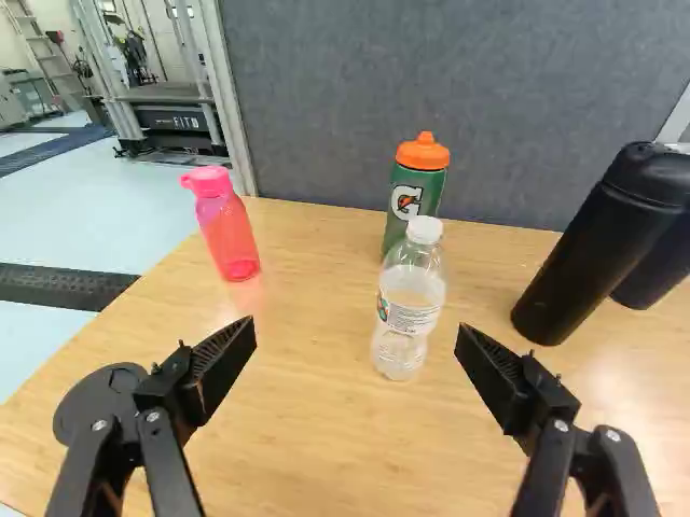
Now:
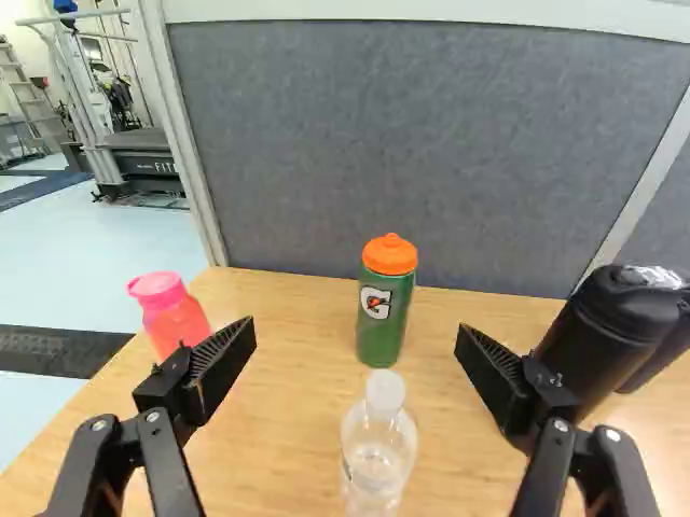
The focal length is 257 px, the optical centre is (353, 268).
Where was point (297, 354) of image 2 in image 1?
[326, 264]
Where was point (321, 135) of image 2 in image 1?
[355, 49]
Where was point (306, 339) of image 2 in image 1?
[335, 254]
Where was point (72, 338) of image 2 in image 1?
[107, 279]
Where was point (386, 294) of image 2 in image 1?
[417, 191]
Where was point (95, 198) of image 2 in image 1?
[117, 154]
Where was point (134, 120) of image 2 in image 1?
[149, 76]
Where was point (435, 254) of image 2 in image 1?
[460, 186]
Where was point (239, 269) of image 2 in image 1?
[268, 199]
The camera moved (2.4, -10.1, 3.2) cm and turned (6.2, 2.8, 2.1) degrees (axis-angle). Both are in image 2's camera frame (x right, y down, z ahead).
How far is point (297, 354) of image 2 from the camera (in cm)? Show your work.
Match in image 1: (326, 264)
Lens distortion: small
Without the rotation = (326, 264) rotated by (-6.2, -2.8, -2.1) degrees = (313, 293)
Disparity in y = 293 - 354 = -61 px
Pixels from centre = 293 - 268 = 25 px
Depth = (focal length * move down - pixels from centre * move ahead) / disparity = (257 * (-10.1) - 25 * 3.2) / (-61) = (-2595.7 - 80) / (-61) = -2675.7 / (-61) = 43.9 cm
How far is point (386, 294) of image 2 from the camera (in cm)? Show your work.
Match in image 1: (417, 191)
Lens distortion: small
Without the rotation = (417, 191) rotated by (-6.2, -2.8, -2.1) degrees = (400, 219)
Disparity in y = 219 - 294 = -75 px
Pixels from centre = 219 - 268 = -49 px
Depth = (focal length * move down - pixels from centre * move ahead) / disparity = (257 * (-10.1) - (-49) * 3.2) / (-75) = (-2595.7 - (-156.8)) / (-75) = -2438.9 / (-75) = 32.5 cm
